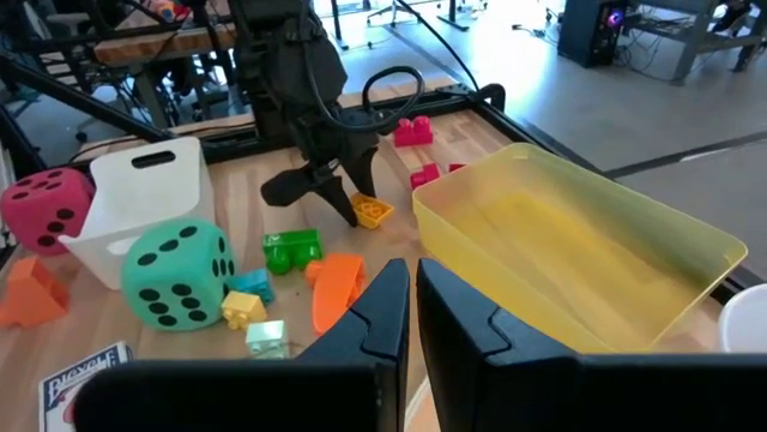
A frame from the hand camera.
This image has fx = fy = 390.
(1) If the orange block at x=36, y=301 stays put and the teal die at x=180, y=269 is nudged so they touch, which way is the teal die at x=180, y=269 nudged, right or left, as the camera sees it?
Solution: Left
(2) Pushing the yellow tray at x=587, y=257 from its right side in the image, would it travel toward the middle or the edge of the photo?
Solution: The middle
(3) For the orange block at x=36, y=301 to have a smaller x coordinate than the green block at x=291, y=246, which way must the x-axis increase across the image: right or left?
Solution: Right
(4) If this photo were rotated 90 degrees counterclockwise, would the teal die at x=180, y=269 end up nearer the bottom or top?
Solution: Bottom
